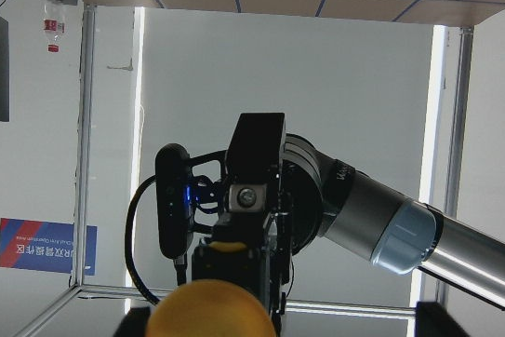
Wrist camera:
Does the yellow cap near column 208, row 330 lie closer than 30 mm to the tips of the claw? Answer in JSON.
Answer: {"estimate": false}
